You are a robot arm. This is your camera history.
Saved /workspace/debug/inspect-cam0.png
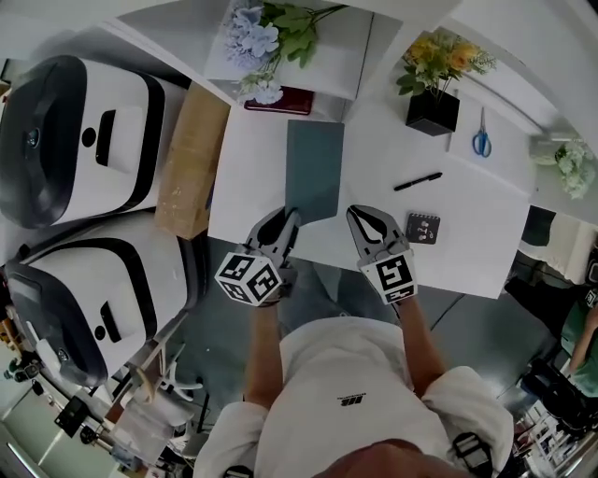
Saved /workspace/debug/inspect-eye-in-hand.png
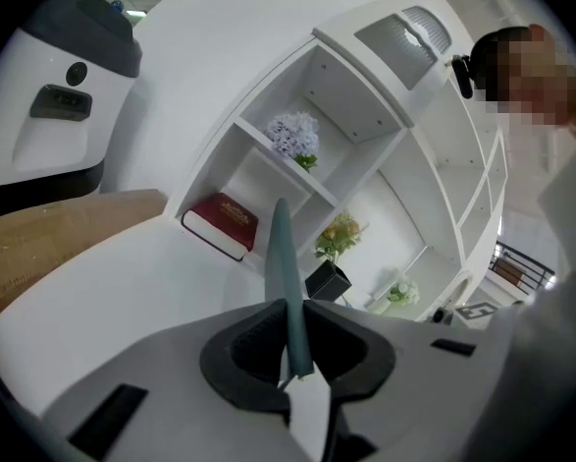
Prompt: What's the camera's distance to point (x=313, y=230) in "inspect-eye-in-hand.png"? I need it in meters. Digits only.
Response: 0.315

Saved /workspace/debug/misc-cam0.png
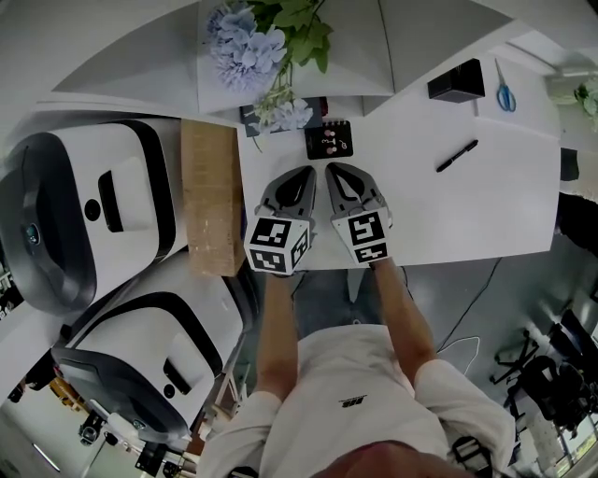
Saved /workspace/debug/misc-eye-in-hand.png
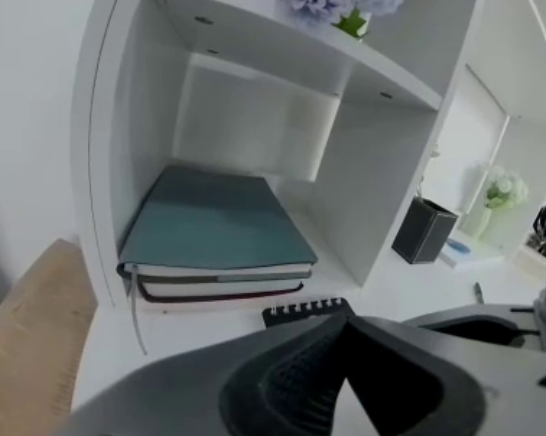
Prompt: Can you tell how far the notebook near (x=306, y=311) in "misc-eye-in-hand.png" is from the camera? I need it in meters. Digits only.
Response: 0.219

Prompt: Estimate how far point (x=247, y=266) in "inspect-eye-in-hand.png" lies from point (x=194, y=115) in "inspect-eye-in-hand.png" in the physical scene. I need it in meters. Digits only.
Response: 0.556

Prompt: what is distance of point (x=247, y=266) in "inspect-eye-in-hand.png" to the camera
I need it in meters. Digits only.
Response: 0.347

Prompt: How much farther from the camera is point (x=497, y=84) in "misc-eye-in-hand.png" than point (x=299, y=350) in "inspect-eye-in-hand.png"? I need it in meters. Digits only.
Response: 0.246

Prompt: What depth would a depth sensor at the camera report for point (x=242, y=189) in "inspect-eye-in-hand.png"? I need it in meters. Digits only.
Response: 0.495

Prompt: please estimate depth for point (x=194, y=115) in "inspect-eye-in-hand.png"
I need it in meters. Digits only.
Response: 0.401

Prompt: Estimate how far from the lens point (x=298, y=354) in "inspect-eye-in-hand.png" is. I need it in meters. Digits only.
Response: 0.082

